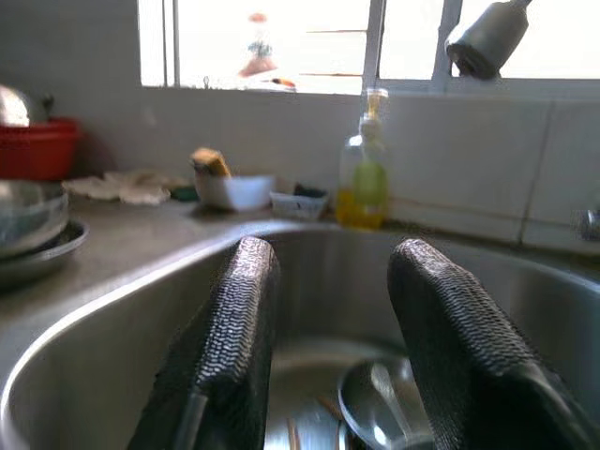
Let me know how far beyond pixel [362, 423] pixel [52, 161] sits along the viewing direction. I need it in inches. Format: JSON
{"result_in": 10.9}
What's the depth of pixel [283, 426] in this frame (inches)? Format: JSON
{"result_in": 17.6}
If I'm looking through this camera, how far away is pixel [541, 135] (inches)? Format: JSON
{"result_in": 19.1}
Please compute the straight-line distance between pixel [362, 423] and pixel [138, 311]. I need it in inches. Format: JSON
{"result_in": 11.1}
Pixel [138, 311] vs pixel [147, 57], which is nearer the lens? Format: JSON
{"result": "pixel [138, 311]"}
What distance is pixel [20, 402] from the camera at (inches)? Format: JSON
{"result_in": 8.3}
